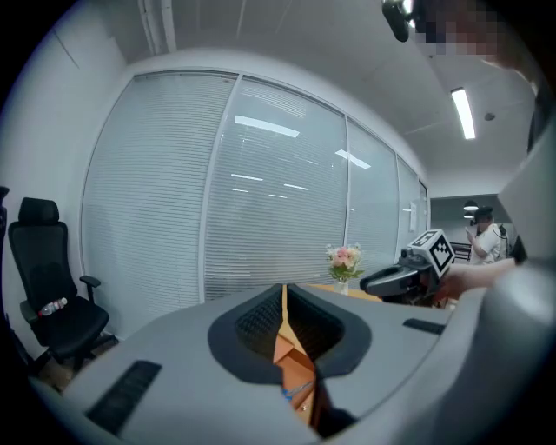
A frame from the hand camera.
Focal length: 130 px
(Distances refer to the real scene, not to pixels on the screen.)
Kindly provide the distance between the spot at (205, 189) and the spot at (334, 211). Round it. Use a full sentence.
The real-world distance between the spot at (205, 189) and the spot at (334, 211) is approximately 97cm.
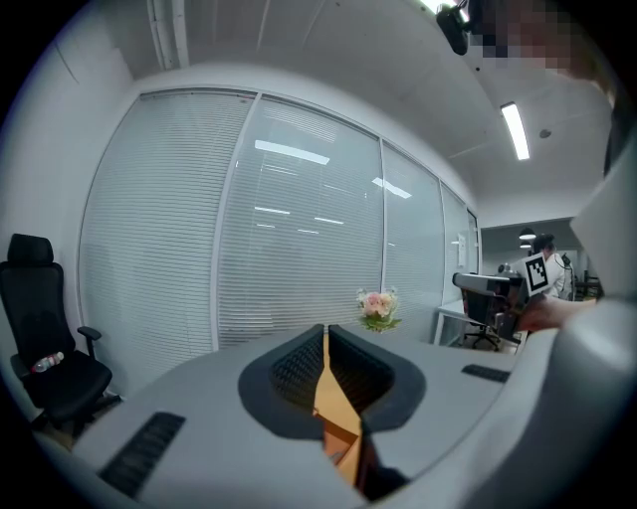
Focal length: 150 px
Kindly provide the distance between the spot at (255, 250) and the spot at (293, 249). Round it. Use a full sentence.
The real-world distance between the spot at (255, 250) and the spot at (293, 249) is approximately 21cm.
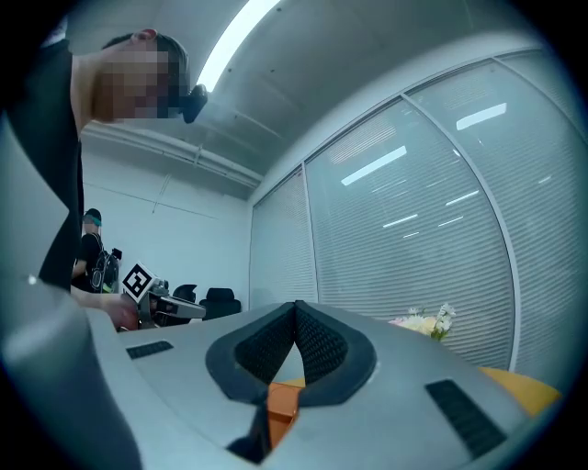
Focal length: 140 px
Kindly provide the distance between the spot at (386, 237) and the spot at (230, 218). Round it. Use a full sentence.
The real-world distance between the spot at (386, 237) and the spot at (230, 218) is approximately 202cm.
